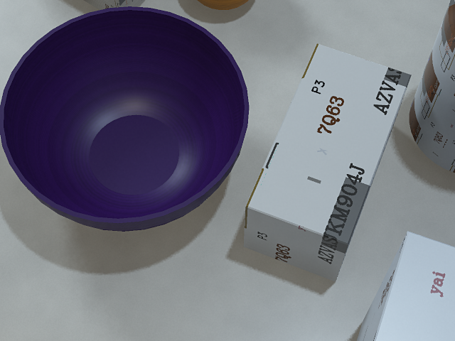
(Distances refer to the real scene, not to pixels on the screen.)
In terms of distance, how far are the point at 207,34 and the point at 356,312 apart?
212 mm

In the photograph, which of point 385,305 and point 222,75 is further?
point 222,75

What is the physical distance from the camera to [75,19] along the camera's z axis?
1.925 feet

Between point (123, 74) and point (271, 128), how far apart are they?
115 millimetres

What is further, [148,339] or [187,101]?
[187,101]

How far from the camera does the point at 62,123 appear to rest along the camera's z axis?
0.612 metres

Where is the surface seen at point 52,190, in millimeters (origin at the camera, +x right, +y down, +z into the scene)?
(-118, 13, 576)

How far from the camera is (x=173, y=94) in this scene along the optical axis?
0.625 meters

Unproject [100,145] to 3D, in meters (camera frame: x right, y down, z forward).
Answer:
(-0.092, -0.018, 0.617)

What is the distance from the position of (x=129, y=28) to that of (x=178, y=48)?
37mm

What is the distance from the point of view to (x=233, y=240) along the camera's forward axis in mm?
589

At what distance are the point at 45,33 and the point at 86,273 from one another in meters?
0.202

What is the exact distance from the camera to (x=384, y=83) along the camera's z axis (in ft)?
1.849

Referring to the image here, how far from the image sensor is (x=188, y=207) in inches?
20.91

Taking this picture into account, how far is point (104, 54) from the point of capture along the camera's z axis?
0.616 meters

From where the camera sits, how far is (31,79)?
587mm

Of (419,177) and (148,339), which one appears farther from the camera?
(419,177)
